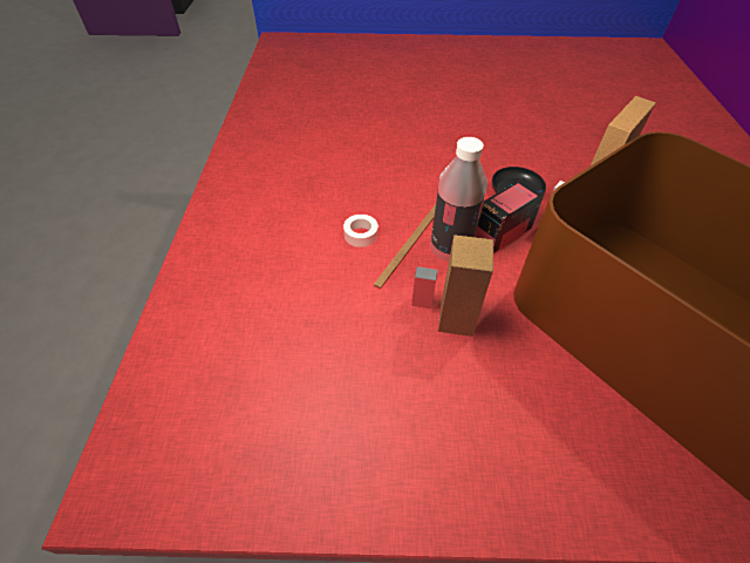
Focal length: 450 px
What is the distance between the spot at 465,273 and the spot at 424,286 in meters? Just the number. 0.09
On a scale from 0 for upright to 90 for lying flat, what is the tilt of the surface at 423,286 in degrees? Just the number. 0
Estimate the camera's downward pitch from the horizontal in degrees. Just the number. 50
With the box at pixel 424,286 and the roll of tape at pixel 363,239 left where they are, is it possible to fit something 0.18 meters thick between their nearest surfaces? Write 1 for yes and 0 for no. 0
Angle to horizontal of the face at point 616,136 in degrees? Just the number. 90
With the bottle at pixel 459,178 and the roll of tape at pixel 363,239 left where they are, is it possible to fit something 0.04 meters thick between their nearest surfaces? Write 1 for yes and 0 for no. 1
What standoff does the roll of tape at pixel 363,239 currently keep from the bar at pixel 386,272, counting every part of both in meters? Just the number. 0.04
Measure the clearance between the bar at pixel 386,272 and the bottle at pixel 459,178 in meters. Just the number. 0.02
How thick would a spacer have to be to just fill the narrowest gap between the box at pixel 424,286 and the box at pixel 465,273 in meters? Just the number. 0.01
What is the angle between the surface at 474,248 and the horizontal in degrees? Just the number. 0
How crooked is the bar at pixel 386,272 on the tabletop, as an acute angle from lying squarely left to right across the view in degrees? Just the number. 59
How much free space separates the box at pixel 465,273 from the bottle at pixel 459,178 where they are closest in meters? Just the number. 0.08
